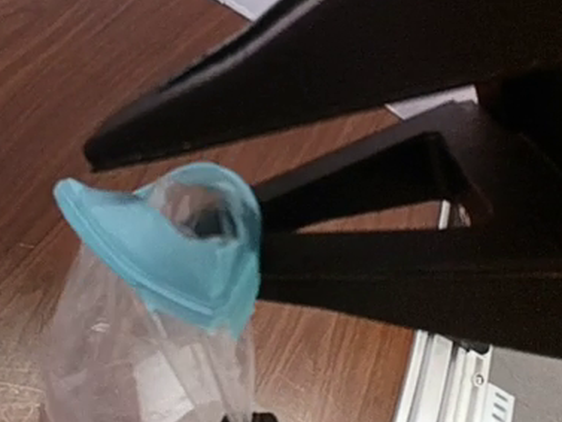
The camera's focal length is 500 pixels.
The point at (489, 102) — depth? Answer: 0.100 metres
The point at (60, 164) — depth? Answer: 0.353 metres
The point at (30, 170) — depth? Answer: 0.339 metres
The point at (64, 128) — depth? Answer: 0.371 metres
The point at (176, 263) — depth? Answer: 0.090 metres
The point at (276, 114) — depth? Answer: 0.061 metres
